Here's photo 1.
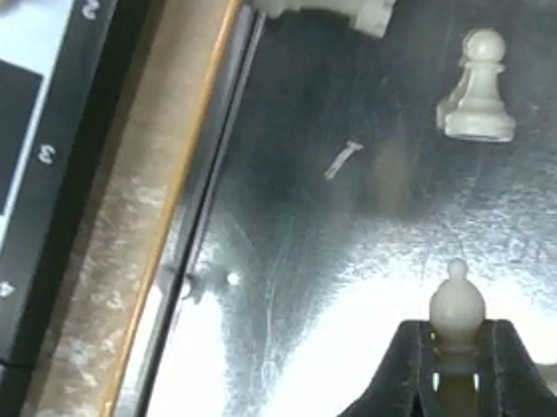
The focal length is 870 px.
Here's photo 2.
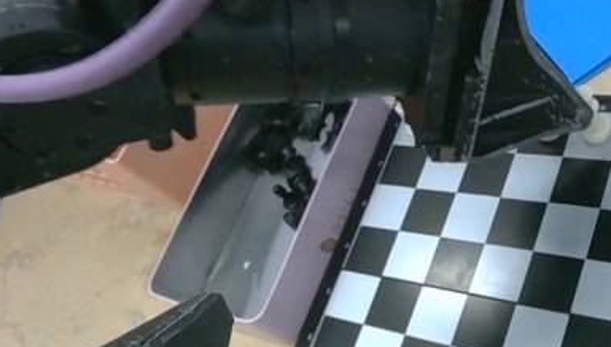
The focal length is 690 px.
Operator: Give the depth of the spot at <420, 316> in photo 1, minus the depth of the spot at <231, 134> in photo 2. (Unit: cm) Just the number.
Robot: -34.0
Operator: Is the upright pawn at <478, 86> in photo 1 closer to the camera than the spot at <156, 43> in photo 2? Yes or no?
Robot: Yes.
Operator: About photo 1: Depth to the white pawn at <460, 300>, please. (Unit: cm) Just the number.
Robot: 13.6
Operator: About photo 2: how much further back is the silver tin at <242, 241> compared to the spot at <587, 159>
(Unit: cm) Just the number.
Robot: 15.7
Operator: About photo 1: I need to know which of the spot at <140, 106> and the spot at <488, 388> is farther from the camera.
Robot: spot at <140, 106>
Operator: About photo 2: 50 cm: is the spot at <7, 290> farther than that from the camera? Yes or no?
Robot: Yes.
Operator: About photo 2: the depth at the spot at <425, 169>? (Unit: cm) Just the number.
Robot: 45.6
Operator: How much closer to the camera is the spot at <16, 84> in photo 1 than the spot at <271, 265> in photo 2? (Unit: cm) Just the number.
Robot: 32.3
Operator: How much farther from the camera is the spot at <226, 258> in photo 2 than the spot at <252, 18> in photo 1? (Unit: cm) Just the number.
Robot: 34.7
